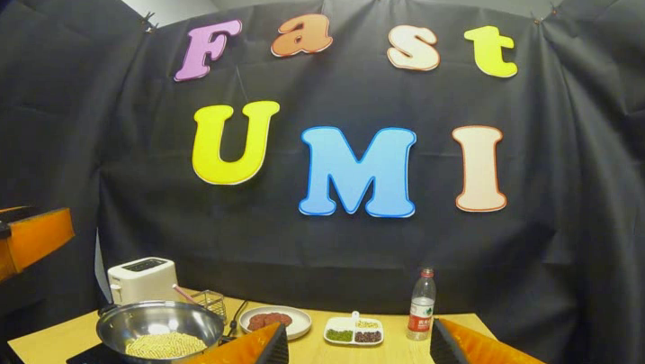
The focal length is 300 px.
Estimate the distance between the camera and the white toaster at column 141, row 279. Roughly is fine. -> 0.63 metres
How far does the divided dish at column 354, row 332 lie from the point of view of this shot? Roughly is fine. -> 0.66 metres
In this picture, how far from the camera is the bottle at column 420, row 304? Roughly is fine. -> 0.63 metres
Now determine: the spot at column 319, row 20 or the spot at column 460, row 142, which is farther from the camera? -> the spot at column 319, row 20
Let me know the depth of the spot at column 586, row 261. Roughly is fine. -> 0.54 metres
